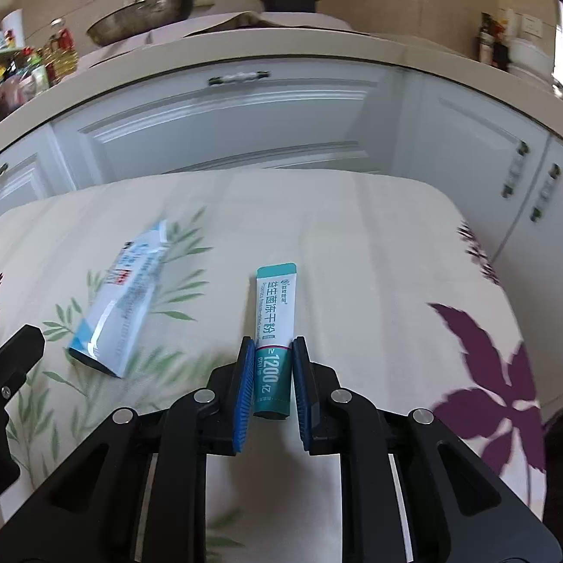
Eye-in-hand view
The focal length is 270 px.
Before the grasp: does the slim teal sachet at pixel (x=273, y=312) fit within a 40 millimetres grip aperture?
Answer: Yes.
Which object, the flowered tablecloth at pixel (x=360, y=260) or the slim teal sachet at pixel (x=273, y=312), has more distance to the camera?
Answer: The flowered tablecloth.
